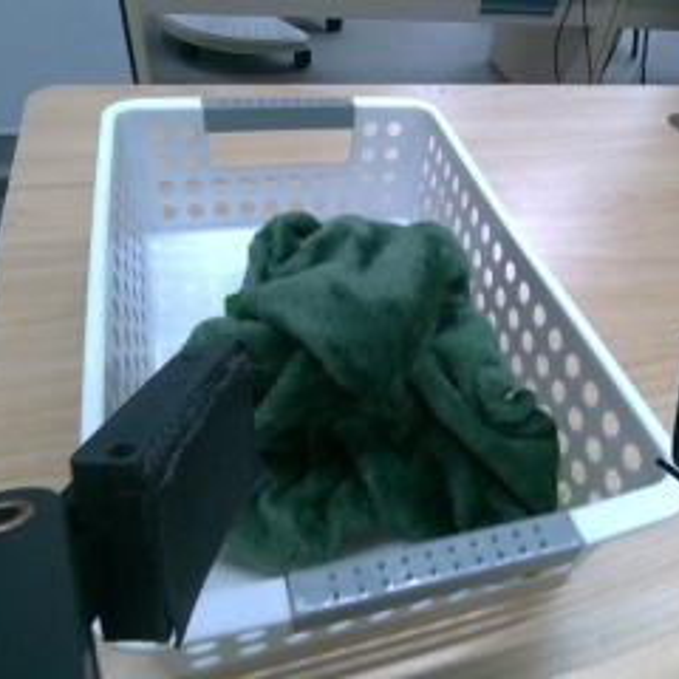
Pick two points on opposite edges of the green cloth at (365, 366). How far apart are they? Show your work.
Actual size ≈ 12.0 cm
Edge pixels: (334, 220), (402, 535)
Size in the image = √((402 − 334)² + (535 − 220)²) = 322 px
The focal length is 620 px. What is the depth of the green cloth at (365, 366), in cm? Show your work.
Distance from the camera = focal length × actual size ÷ size in the image = 620 × 12.0 ÷ 322 = 23.1 cm
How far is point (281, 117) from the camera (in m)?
0.324
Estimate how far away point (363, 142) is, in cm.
34.6
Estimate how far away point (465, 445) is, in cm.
22.2
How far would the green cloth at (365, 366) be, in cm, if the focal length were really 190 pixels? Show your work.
Distance from the camera = focal length × actual size ÷ size in the image = 190 × 12.0 ÷ 322 = 7.1 cm
